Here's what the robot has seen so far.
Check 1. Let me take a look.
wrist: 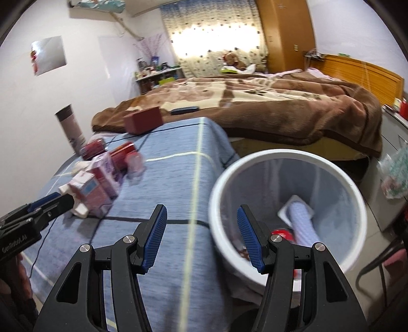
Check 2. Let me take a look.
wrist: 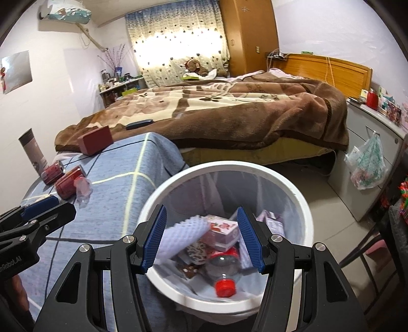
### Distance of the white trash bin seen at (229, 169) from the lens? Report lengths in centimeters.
around 27.6 centimeters

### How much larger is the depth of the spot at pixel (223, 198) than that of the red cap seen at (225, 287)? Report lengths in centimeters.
around 14.1 centimeters

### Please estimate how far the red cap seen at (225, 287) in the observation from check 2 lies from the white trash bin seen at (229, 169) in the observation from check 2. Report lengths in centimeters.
around 19.5 centimeters

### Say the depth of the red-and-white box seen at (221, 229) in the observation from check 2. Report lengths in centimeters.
around 23.2 centimeters

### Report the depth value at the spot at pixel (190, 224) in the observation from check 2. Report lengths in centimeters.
around 20.6 centimeters

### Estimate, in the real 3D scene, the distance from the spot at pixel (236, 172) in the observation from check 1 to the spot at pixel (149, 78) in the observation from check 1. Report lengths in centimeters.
around 255.7 centimeters

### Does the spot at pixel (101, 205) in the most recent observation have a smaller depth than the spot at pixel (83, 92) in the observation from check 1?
yes

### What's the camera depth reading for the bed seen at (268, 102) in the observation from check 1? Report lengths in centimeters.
around 58.0 centimeters

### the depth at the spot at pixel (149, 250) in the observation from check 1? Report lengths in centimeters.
around 7.4 centimeters

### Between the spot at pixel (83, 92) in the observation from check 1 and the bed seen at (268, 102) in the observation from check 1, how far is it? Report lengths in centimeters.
around 165.2 centimeters

